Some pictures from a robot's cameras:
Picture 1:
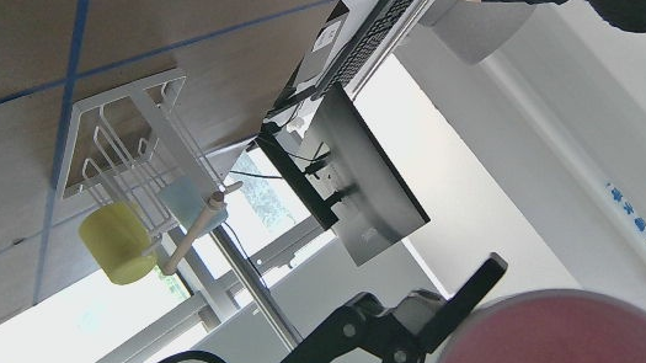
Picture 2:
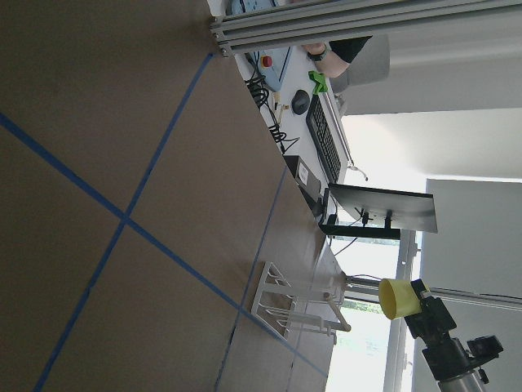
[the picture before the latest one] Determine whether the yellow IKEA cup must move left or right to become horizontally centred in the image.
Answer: Right.
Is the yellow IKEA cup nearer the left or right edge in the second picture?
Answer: Right.
